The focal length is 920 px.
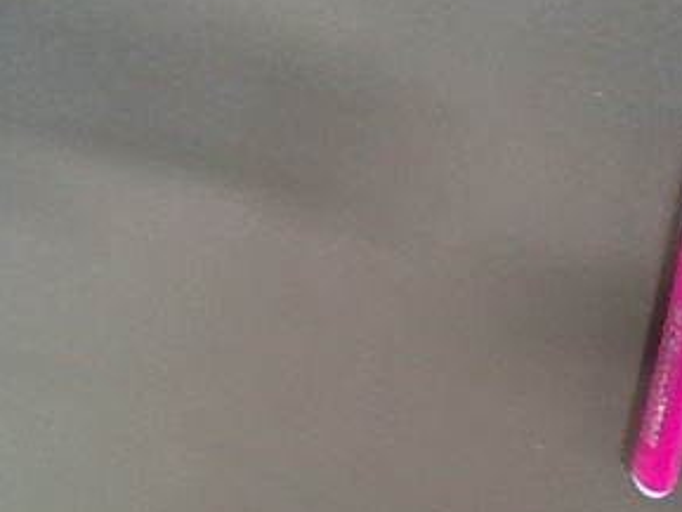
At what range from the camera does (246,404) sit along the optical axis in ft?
1.041

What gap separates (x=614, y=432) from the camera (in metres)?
0.296

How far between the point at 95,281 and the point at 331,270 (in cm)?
7.7

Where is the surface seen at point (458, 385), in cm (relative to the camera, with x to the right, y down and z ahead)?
(3.9, 4.3, 29.7)

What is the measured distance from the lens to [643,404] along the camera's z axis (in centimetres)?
28.8

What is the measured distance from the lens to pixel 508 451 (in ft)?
1.013

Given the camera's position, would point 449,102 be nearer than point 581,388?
Yes

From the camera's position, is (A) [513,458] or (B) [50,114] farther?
(A) [513,458]

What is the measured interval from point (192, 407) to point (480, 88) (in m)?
0.154

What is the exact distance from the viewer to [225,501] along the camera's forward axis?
346mm

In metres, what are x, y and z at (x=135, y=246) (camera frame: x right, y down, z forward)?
(-0.062, -0.003, 0.288)

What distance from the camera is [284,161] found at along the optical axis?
26.2cm

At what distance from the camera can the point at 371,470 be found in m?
0.325

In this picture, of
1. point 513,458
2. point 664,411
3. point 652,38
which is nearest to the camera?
point 652,38

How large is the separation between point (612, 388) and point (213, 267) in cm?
13.2

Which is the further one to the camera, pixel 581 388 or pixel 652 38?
pixel 581 388

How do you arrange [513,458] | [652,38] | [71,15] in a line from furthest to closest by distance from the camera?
1. [513,458]
2. [71,15]
3. [652,38]

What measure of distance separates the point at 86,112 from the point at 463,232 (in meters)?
0.111

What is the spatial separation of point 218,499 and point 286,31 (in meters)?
0.185

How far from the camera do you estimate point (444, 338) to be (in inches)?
11.31

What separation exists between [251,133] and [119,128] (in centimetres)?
3.8

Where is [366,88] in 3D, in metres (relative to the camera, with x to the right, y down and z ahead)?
(0.007, -0.045, 0.246)

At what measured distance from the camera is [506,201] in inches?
10.11
